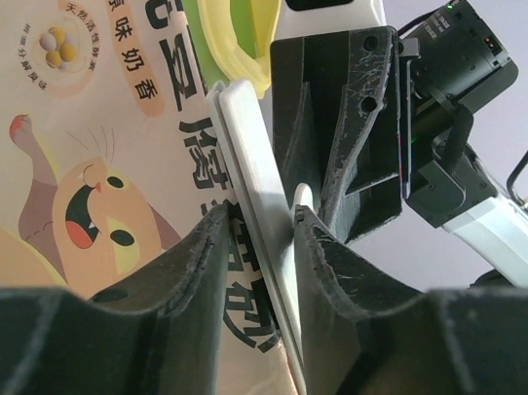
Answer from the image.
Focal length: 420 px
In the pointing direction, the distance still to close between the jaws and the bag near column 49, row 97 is 1.8 inches.
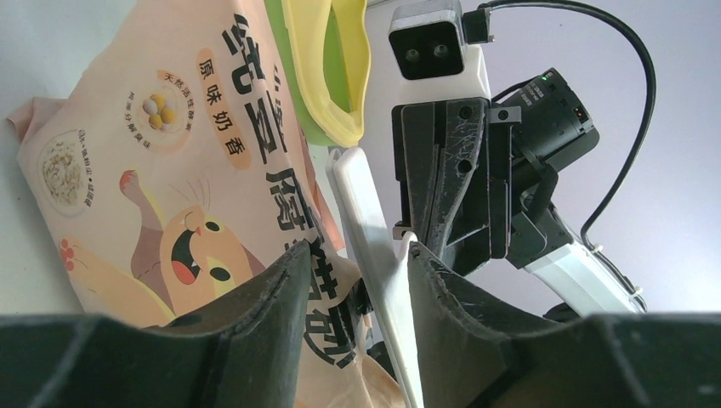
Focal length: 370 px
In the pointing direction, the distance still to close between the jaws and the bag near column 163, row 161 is 1.6 inches.
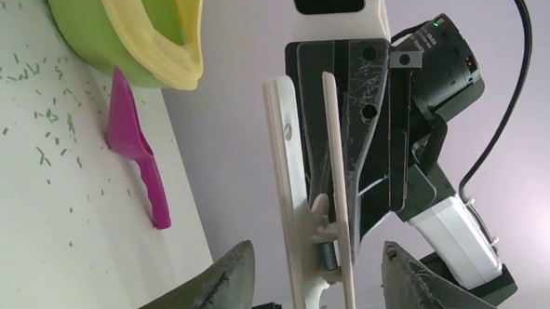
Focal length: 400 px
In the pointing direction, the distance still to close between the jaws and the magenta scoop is 11.9 inches.
